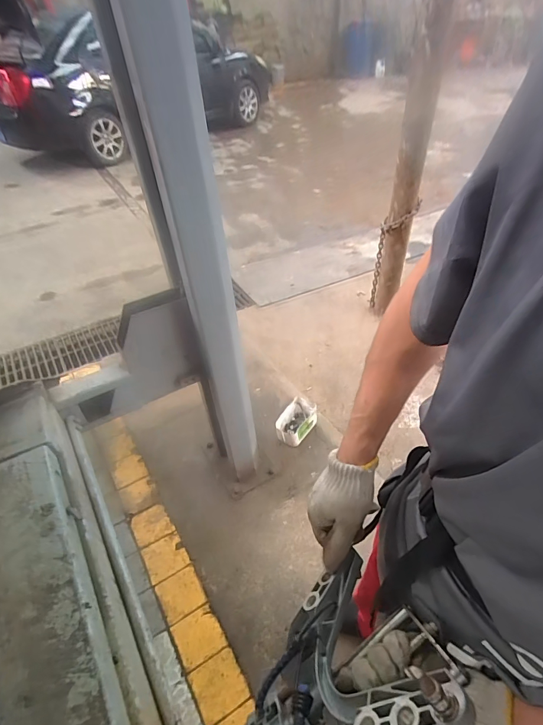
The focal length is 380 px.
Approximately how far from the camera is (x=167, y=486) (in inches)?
62.87

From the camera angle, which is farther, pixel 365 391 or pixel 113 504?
pixel 113 504

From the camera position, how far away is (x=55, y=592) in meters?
0.597

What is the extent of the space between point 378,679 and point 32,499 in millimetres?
692

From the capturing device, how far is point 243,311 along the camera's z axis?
2.601m

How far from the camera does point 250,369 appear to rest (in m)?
2.159

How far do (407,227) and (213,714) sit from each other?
2.296m

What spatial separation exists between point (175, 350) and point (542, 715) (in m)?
1.103

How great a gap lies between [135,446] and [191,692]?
3.430 ft

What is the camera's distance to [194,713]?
98.7 centimetres

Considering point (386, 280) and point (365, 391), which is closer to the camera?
point (365, 391)

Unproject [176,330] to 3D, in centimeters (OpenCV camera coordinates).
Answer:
(-27.8, -7.9, 115.6)

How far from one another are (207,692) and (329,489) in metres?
1.041

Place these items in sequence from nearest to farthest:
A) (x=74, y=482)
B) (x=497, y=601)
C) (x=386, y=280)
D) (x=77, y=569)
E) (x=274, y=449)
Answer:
(x=497, y=601) < (x=77, y=569) < (x=74, y=482) < (x=274, y=449) < (x=386, y=280)

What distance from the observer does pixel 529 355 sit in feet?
0.755

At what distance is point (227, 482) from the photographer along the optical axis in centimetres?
164.2

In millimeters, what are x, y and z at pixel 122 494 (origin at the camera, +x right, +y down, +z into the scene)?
(-634, 579, 1590)

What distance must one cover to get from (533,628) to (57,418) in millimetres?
1055

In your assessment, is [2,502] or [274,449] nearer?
[2,502]

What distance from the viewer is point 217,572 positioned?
1.275 metres

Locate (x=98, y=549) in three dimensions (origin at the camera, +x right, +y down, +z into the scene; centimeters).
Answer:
(-34.1, 37.9, 72.9)

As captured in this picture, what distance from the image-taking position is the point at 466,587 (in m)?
0.329

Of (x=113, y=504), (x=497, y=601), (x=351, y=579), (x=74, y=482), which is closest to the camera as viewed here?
(x=497, y=601)
